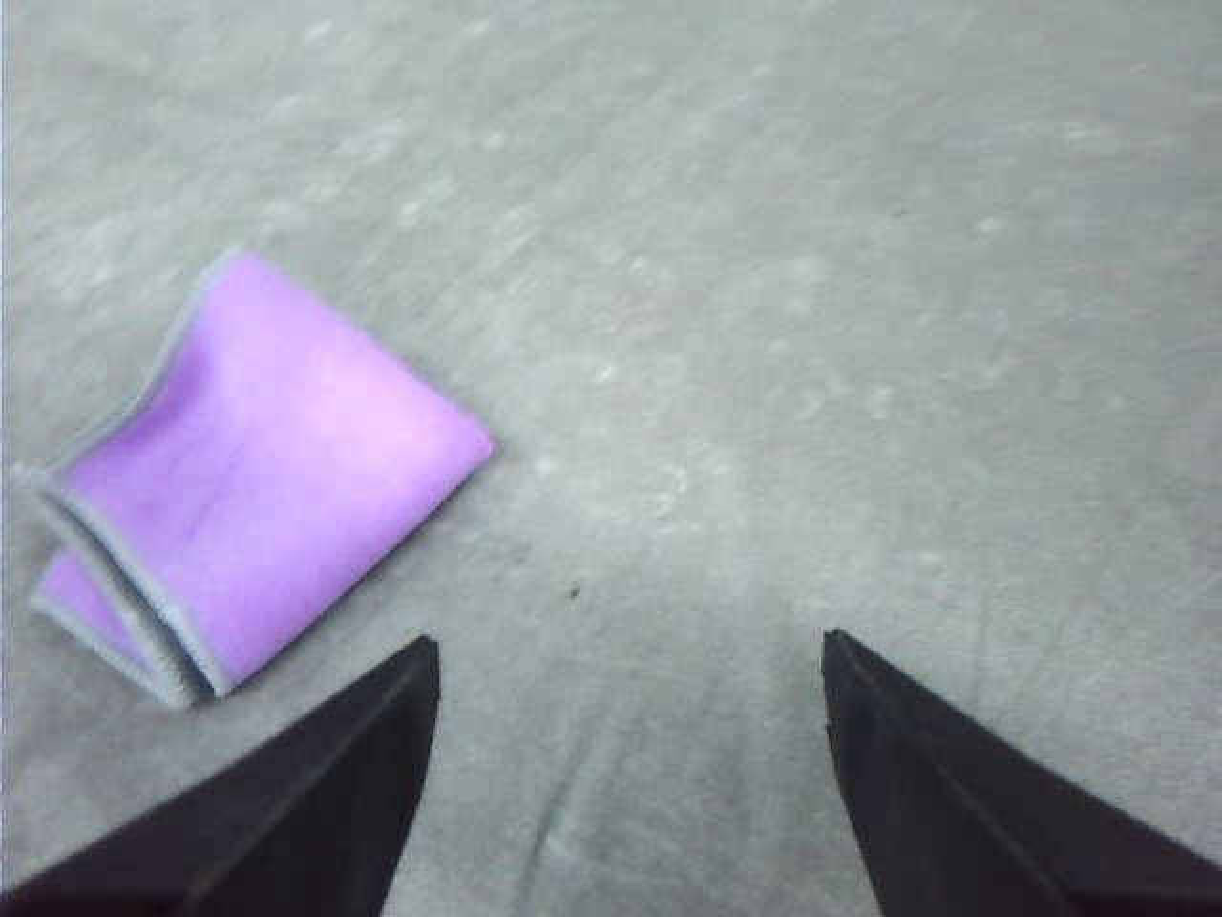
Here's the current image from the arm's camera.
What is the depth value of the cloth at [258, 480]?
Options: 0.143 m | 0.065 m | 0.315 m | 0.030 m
0.315 m
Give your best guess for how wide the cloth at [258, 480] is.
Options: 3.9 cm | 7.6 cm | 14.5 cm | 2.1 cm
14.5 cm
